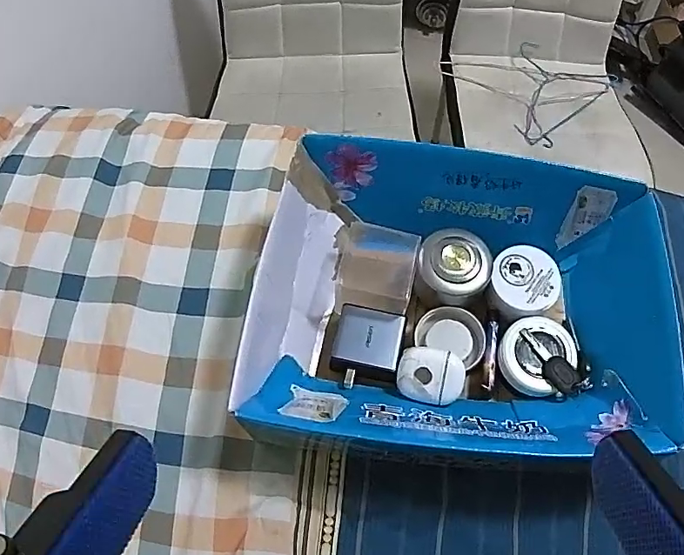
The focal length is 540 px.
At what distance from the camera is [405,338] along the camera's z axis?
496 mm

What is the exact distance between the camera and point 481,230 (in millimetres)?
513

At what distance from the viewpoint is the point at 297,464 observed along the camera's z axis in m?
0.45

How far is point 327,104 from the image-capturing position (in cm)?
107.7

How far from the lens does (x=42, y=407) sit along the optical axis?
46.6 cm

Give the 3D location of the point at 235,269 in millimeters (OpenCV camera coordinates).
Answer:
(-109, -8, 537)

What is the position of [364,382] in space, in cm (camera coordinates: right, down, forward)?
(1.9, 9.4, 47.3)

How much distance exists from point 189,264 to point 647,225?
0.45 m

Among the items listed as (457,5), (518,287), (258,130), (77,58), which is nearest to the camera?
(518,287)

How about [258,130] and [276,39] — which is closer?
[258,130]

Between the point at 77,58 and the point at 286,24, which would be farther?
the point at 286,24

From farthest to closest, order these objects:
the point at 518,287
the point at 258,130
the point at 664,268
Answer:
the point at 258,130 → the point at 518,287 → the point at 664,268

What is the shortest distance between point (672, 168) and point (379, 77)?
3.709ft

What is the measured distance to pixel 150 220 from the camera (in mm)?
563

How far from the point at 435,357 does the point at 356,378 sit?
0.263 feet

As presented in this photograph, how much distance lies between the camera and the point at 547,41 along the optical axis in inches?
43.31

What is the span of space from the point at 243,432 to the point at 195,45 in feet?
3.86

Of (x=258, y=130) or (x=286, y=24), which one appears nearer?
(x=258, y=130)

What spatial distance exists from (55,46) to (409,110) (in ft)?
2.29

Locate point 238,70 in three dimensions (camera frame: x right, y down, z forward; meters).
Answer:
(-0.241, -0.468, 1.138)

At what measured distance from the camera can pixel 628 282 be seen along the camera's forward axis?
0.44 m

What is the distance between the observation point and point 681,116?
155.3 cm

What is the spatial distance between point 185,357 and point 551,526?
1.224ft
